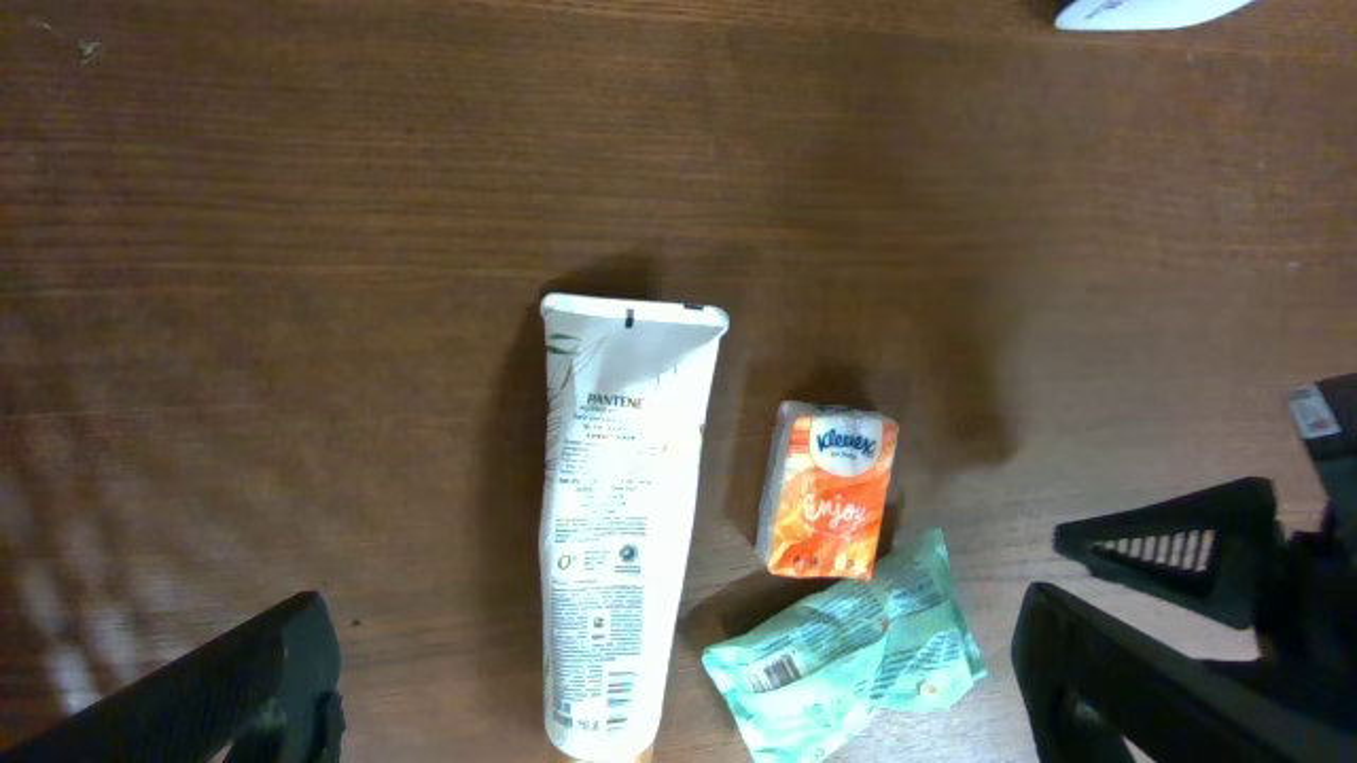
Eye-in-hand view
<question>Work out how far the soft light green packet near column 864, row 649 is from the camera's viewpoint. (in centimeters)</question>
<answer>approx. 31.2 centimeters</answer>
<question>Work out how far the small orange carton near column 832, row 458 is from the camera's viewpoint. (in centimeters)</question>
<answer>approx. 29.7 centimeters</answer>
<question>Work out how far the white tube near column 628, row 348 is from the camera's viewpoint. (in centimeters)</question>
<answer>approx. 26.9 centimeters</answer>
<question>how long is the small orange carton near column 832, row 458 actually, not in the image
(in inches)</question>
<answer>approx. 3.1 inches</answer>
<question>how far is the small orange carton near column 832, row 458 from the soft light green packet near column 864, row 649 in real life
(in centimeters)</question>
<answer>approx. 9.1 centimeters</answer>
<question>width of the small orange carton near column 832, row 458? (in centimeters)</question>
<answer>approx. 5.3 centimeters</answer>
